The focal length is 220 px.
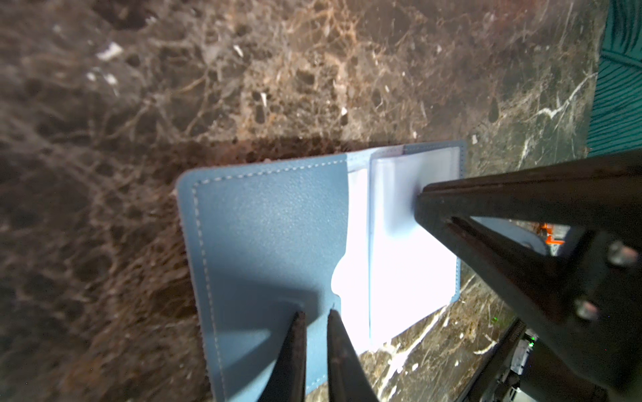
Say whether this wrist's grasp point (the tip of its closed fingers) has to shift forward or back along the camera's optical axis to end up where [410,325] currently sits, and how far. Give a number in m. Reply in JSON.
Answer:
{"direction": "forward", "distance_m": 0.058}

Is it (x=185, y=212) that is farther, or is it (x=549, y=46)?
(x=549, y=46)

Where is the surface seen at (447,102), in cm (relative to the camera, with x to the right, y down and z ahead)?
(7.9, -5.1, 13.3)

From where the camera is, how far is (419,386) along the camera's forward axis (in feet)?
0.57

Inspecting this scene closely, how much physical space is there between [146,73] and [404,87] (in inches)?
4.18

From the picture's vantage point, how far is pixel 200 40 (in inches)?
2.58

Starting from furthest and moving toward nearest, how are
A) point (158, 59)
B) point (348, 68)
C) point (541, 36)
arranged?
point (541, 36)
point (348, 68)
point (158, 59)

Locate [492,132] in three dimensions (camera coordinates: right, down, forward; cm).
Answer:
(13.5, -4.4, 17.0)

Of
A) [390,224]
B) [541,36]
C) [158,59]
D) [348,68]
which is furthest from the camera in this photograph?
[541,36]

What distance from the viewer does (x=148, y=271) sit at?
0.07m

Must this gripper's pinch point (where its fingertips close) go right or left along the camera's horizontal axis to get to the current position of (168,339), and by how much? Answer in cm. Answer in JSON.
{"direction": "left", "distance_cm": 4.7}

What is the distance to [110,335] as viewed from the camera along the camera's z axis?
66 mm

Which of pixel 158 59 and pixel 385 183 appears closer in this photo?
pixel 158 59

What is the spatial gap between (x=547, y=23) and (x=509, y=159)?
0.11m

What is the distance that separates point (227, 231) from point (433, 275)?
0.13 m

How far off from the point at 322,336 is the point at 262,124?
9.1 centimetres

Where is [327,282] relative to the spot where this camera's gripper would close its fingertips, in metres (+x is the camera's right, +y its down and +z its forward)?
(0.007, -0.014, 0.006)

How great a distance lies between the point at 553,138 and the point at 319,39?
0.31 m

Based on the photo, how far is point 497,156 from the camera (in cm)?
18.0

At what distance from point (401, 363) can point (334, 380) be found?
0.399 ft

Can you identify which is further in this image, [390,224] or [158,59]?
[390,224]

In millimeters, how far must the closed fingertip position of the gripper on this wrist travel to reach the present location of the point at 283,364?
29

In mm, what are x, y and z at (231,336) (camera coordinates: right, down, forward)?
(-30, 48, 81)

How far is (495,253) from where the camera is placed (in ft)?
0.33

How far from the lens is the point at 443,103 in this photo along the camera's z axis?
13.2cm

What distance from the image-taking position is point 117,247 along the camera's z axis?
63mm

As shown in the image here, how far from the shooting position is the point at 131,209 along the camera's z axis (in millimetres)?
63
